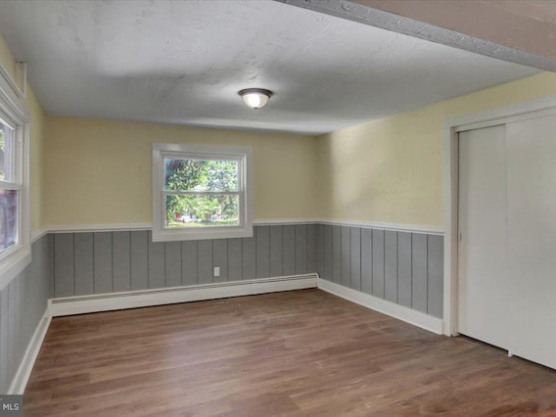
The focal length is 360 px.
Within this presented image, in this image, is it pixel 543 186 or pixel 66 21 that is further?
pixel 543 186

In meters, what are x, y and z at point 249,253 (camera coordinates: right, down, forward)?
(-0.40, 0.61, 5.01)

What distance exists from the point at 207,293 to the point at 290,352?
1.96 m

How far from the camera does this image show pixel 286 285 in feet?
17.1

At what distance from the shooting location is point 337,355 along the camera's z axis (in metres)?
2.99

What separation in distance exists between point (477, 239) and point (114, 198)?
12.8 ft

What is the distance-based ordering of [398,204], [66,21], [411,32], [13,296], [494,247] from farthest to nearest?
[398,204] > [494,247] > [13,296] > [66,21] > [411,32]

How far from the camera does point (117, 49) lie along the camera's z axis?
7.35 feet

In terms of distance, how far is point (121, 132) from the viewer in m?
4.31

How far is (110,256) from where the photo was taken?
14.0 ft

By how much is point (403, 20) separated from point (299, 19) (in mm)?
755

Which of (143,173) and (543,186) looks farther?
(143,173)

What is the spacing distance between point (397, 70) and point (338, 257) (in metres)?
2.84

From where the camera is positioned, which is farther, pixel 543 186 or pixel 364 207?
pixel 364 207

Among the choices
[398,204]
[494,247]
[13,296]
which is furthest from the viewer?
[398,204]

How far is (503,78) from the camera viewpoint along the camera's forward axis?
9.47 ft

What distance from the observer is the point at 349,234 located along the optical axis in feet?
15.6

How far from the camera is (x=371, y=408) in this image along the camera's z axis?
2.25m

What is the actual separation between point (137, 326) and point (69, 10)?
2934 millimetres

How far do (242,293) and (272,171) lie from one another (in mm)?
1736

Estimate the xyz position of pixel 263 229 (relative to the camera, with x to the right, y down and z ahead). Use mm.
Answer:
(-201, 295, 5110)

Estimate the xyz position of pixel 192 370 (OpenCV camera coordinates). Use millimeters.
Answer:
(-648, 1224, 2735)

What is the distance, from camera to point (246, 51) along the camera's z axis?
2.31 metres
